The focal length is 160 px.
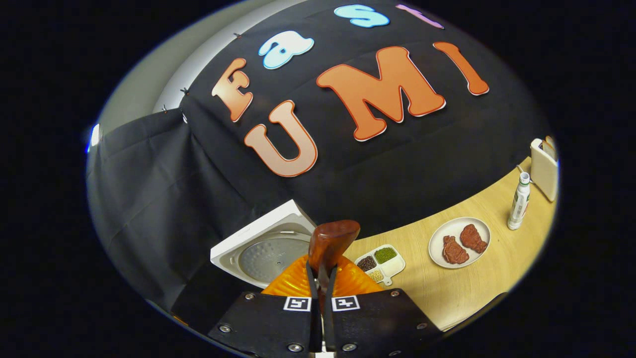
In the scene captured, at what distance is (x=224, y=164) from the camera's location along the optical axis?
72.3 cm

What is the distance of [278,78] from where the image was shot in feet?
1.54

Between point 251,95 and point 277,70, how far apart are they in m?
0.16

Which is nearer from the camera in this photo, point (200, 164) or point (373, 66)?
point (373, 66)

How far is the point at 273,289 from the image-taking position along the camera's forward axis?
0.08 metres

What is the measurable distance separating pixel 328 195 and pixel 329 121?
345 mm

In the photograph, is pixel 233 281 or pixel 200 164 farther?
pixel 200 164

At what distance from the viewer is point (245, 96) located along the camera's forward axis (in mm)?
537

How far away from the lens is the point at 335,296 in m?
0.07

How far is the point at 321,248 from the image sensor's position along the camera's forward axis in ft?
0.32

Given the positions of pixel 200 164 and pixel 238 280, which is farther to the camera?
pixel 200 164

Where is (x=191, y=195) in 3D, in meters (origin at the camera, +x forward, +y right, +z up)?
(0.564, -0.597, -0.069)

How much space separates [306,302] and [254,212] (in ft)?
2.85

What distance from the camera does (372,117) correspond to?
0.47 meters

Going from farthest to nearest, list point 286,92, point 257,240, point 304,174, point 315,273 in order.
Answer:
point 304,174
point 286,92
point 257,240
point 315,273

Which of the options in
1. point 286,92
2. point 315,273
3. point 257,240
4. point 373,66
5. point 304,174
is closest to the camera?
point 315,273

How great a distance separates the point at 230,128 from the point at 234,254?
2.174 feet

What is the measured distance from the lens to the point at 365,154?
1.791 ft

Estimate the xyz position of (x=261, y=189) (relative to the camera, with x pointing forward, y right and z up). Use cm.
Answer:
(76.3, -29.1, -4.0)

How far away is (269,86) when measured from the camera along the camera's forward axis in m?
0.49

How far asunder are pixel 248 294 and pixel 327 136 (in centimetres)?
55.8

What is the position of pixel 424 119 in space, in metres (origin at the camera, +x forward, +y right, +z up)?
(0.413, 0.356, 0.242)

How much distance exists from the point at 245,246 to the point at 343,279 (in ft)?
0.62
